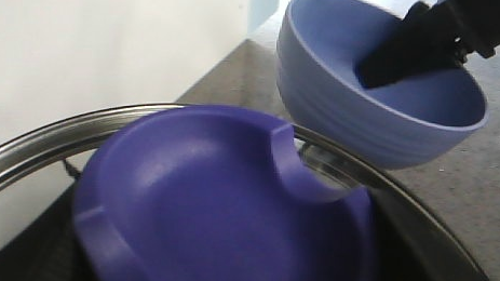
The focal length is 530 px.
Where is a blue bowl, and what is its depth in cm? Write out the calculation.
Pixel: (401, 124)
Endpoints: (280, 33), (468, 135)
Size in the image = √((468 - 280)² + (135 - 33)²) = 214 px
Real size ≈ 13.6 cm
Distance from the camera = focal length · real size / size in the image = 530 · 13.6 / 214 = 33.7 cm
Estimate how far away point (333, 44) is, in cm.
43.5
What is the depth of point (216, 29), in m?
0.735
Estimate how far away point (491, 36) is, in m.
0.381
